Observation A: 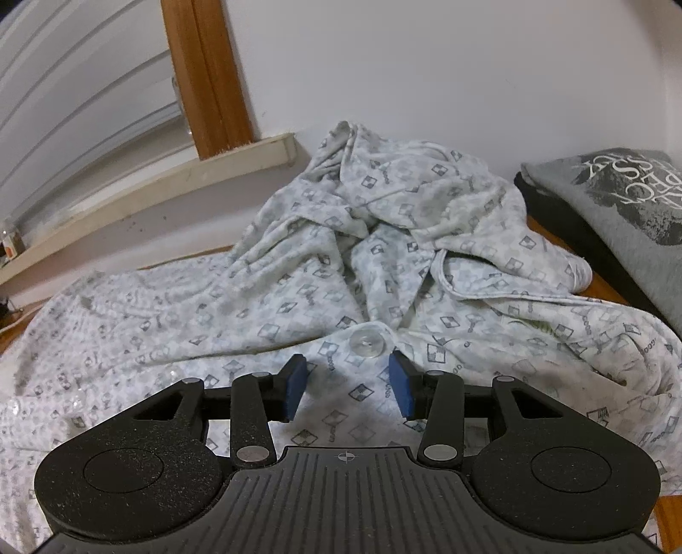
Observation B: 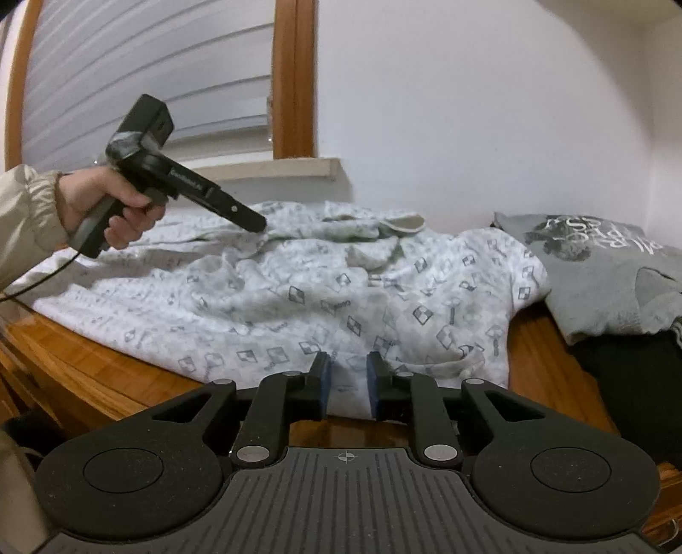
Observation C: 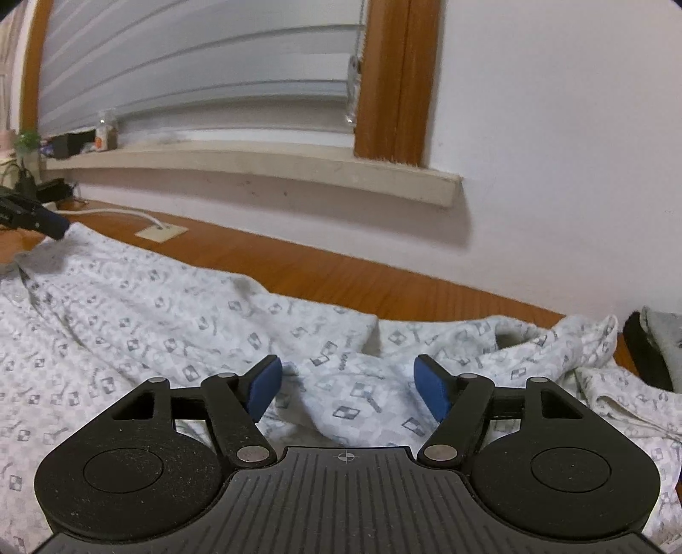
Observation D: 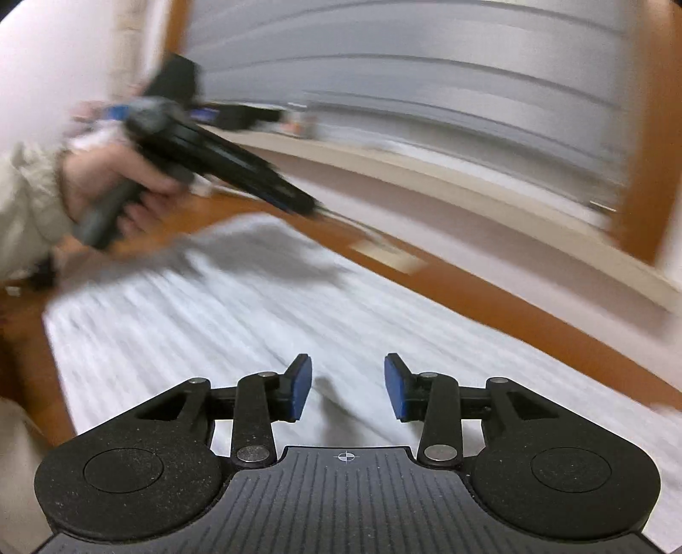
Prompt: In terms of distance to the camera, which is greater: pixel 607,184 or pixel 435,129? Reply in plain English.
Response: Of pixel 607,184 and pixel 435,129, the one with the larger depth is pixel 435,129.

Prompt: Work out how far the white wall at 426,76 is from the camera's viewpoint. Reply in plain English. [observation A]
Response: Seen from the camera, the white wall at 426,76 lies at a depth of 27.1 cm.

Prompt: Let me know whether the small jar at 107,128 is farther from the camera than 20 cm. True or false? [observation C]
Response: True

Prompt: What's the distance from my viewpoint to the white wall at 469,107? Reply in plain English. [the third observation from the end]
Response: By my estimate, the white wall at 469,107 is 38.6 cm from the camera.

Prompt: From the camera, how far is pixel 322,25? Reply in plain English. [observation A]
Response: Pixel 322,25 appears at a camera distance of 24.2 cm.

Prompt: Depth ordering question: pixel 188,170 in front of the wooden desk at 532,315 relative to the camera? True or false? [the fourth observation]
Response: True

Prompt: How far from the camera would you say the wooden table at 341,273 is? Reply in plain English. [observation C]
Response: The wooden table at 341,273 lies at roughly 33.0 cm from the camera.

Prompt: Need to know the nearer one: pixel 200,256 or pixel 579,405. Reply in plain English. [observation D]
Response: The nearer to the camera, of pixel 200,256 and pixel 579,405, is pixel 579,405.

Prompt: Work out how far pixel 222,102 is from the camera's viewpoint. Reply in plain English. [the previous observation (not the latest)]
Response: The distance between the lens and pixel 222,102 is 42.7 cm.

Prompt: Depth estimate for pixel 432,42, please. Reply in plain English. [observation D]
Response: Pixel 432,42 has a depth from the camera of 37.4 cm.

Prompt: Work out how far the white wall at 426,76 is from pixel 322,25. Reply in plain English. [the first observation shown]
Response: Pixel 322,25 lies at a distance from the white wall at 426,76 of about 12.4 cm.

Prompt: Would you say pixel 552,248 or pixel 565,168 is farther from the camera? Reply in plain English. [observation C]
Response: From the camera's viewpoint, the farther of pixel 552,248 and pixel 565,168 is pixel 552,248.

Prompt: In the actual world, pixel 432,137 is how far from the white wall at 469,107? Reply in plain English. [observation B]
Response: Pixel 432,137 and the white wall at 469,107 sit about 7.7 cm from each other.

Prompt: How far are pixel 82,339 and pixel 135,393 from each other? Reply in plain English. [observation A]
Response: Taking depth into account, pixel 82,339 and pixel 135,393 are 18.5 cm apart.

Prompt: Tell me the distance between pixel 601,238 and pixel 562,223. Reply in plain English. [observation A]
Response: Straight-line distance, pixel 601,238 to pixel 562,223: 5.3 cm.

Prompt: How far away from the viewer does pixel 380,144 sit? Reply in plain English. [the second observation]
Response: The image puts pixel 380,144 at a depth of 44.2 cm.

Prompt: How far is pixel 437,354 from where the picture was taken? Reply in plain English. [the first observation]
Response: The z-distance from the camera to pixel 437,354 is 12.6 cm.

